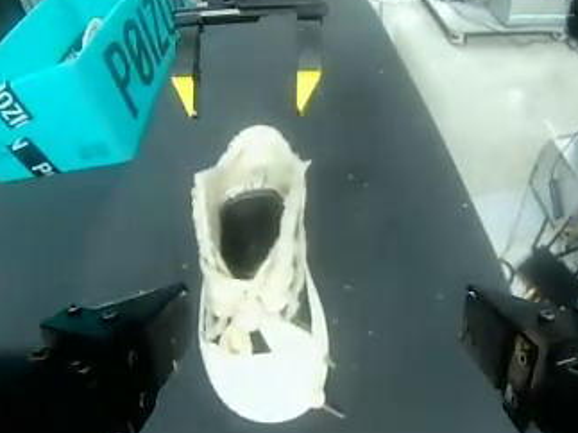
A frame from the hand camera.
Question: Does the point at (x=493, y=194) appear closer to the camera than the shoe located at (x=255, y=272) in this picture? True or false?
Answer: False.

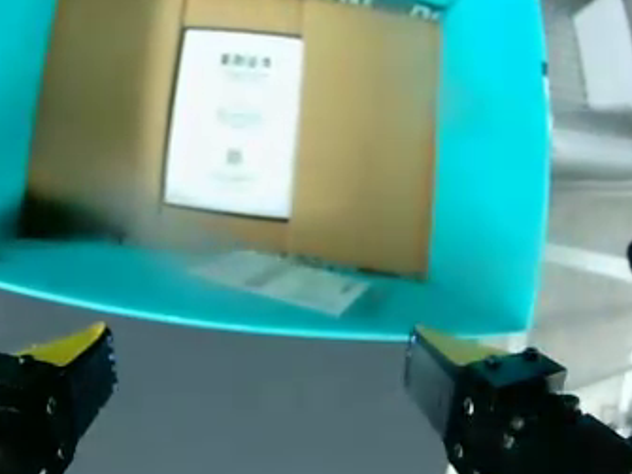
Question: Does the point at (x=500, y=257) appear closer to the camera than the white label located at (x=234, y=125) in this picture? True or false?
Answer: True.

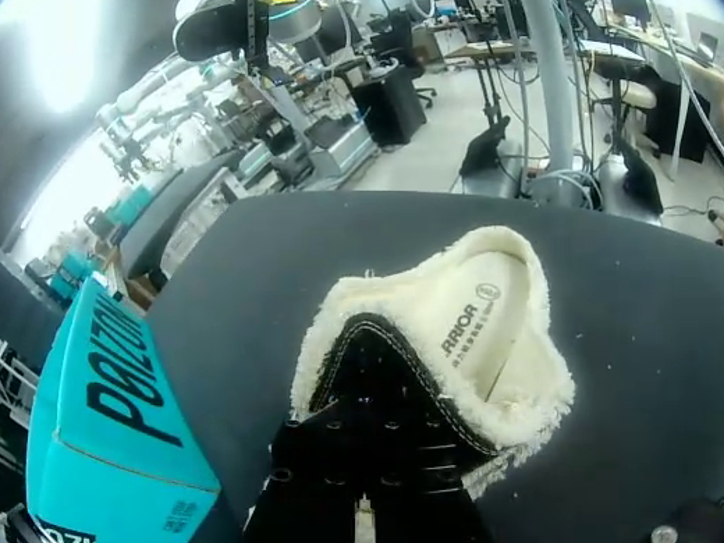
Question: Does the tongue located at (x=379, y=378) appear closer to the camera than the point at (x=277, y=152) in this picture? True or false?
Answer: True.

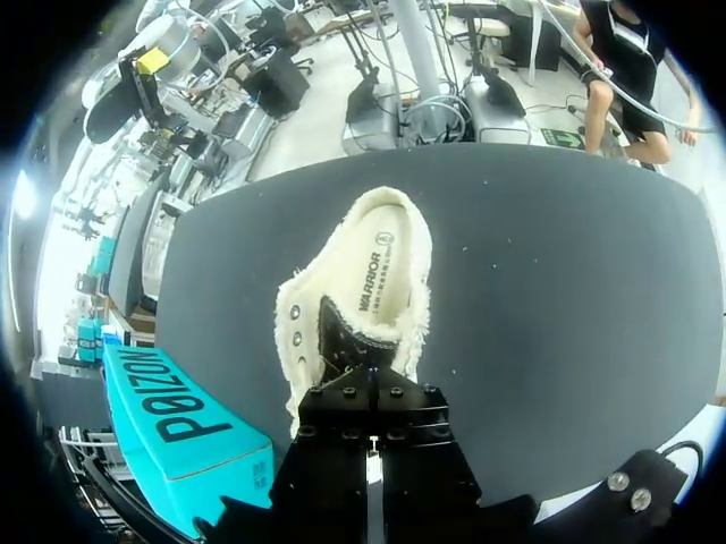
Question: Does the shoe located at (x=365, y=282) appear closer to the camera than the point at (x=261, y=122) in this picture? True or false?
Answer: True.

